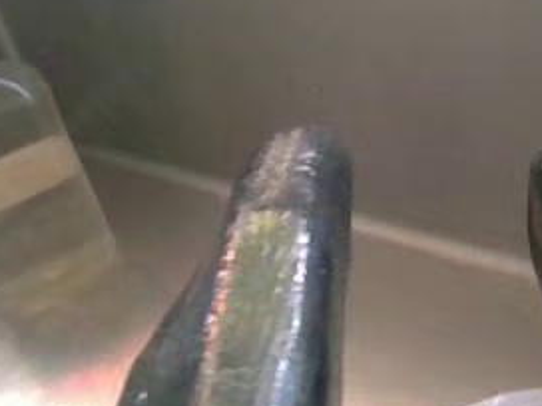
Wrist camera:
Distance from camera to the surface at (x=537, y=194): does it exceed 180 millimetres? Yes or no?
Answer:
no
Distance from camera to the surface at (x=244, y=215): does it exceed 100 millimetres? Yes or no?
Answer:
no
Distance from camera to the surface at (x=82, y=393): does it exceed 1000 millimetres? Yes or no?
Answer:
no
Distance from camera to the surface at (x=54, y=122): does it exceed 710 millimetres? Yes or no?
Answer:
no
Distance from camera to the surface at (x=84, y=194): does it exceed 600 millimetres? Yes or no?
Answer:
no
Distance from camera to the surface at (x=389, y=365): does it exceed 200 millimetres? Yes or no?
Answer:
yes
